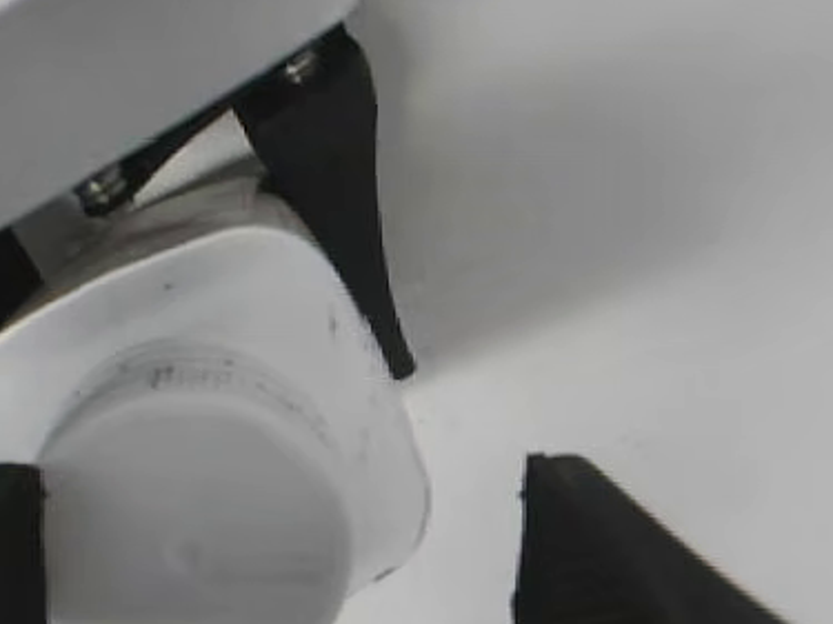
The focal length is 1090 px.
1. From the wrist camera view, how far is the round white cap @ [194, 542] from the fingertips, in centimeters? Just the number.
1.0
